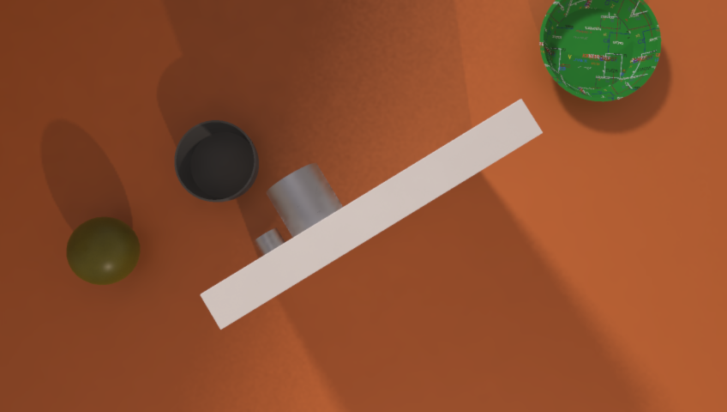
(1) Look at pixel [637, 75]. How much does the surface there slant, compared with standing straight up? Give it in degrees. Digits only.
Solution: 32
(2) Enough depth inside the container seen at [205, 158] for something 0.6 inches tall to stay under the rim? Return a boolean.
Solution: True
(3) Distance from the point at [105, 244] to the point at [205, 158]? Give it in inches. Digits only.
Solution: 4.4
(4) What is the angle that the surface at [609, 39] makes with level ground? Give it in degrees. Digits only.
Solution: 0
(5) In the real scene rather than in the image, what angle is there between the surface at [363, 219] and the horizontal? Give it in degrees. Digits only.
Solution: 0
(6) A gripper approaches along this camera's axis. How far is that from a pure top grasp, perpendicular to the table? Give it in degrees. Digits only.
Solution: 3
